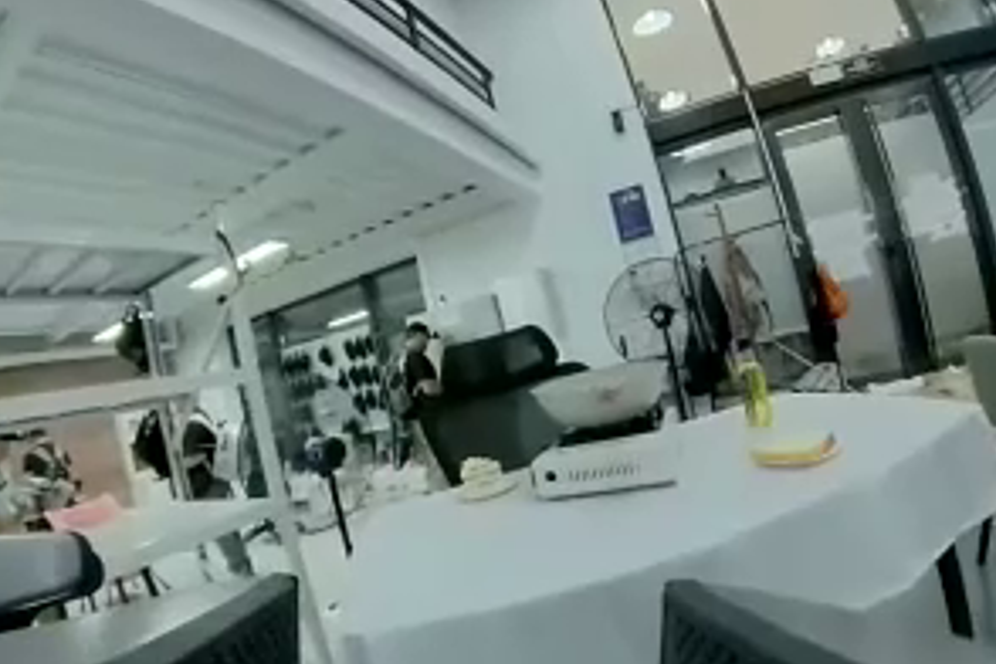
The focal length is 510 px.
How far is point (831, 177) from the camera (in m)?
3.71
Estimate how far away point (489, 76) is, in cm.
464.8
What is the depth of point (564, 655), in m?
0.57
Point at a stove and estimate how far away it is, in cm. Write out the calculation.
Location: (604, 465)
Opposite edges: (532, 480), (676, 444)
Span in pixels = sqrt((676 - 532)**2 + (480 - 444)**2) = 148 px
True span ~ 27.5 cm
Distance from the camera = focal length * true span / span in pixels = 510 * 27.5 / 148 = 94.8 cm
